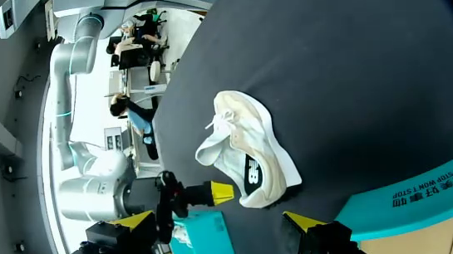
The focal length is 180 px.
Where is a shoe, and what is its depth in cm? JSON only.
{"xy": [243, 148], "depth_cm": 30.6}
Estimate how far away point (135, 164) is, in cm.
260.2
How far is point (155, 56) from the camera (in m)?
3.18
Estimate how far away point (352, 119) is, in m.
0.22
